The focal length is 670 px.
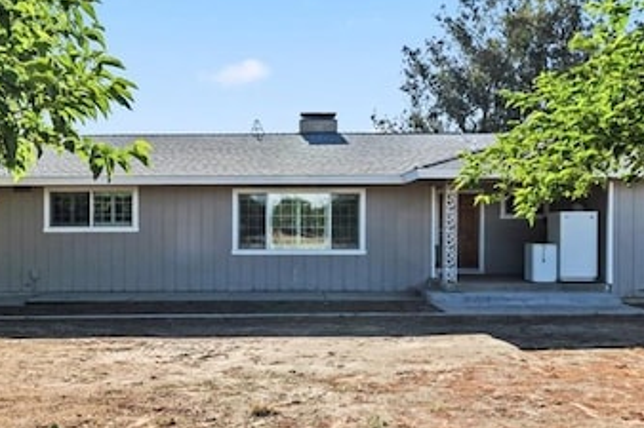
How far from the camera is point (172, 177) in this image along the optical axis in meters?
12.6

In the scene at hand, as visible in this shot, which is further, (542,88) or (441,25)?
(441,25)

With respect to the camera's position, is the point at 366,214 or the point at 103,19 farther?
the point at 366,214

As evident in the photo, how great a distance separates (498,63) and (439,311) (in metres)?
21.7

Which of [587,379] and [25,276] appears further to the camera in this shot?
[25,276]

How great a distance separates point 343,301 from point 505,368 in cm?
552

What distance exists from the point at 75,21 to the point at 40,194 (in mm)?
10008

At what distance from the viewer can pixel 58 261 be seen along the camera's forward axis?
43.3ft

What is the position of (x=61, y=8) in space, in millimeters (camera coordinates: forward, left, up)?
(3960, 1480, 1179)

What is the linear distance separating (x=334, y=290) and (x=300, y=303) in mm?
1196

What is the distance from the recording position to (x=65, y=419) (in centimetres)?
506

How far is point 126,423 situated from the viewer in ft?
16.3

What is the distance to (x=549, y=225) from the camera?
13.1 m

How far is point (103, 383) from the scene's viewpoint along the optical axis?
6211 mm

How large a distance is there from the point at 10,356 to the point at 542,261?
9.05m

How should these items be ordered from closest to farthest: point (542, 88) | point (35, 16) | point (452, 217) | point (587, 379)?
point (35, 16), point (542, 88), point (587, 379), point (452, 217)

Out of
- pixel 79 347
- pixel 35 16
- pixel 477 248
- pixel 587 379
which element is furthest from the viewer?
pixel 477 248

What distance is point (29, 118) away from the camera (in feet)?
12.2

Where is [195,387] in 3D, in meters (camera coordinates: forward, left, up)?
(6.02, 1.11, -1.53)

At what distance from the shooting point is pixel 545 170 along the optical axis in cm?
489

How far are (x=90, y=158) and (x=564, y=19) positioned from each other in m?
29.1

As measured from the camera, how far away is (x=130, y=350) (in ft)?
25.7

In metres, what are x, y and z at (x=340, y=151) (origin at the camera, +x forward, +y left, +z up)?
(14.35, -0.41, 1.34)
